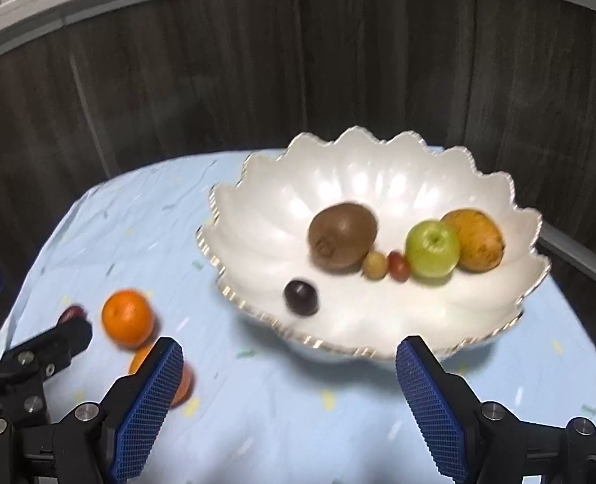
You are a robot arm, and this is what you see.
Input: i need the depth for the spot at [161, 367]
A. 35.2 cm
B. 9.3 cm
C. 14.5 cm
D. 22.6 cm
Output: B
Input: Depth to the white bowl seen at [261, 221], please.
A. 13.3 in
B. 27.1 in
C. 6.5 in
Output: A
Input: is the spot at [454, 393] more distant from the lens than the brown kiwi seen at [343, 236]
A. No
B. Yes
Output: A
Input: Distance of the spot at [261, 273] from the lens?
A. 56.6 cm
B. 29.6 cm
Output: B
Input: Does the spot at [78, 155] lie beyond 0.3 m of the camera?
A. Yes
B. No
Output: A
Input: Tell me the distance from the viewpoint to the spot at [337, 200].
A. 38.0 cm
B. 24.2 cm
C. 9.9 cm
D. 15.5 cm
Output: A
